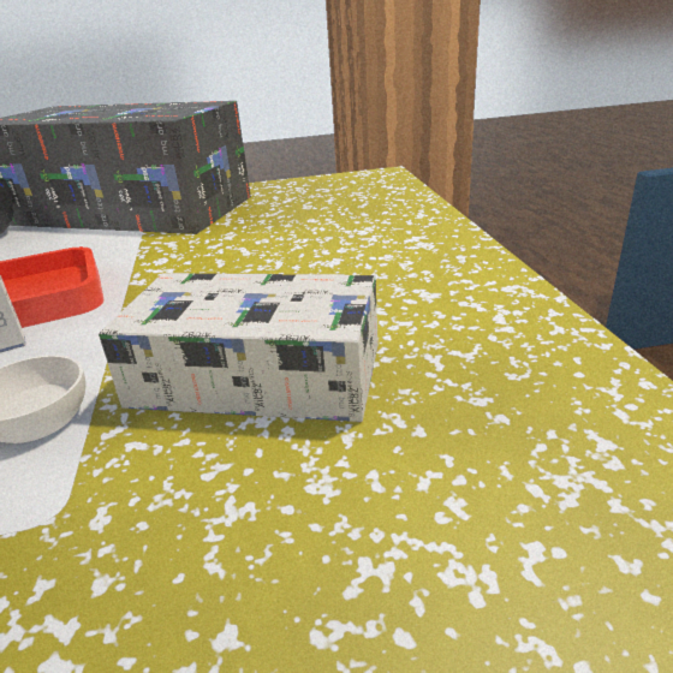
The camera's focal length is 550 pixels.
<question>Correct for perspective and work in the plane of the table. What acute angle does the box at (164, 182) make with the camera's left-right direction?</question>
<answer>17 degrees.</answer>
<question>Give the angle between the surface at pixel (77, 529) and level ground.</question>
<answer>0 degrees.</answer>
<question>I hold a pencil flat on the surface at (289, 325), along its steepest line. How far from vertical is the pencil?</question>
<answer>90 degrees.</answer>
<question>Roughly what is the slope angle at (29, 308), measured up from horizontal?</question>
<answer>90 degrees.</answer>
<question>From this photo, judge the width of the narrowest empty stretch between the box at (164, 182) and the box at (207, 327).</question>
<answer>21.5 cm.</answer>
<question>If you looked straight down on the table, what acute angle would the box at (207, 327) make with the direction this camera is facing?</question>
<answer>78 degrees.</answer>
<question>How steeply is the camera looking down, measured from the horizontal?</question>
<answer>30 degrees.</answer>
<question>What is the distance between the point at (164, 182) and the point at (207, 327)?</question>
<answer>31.3 cm.</answer>
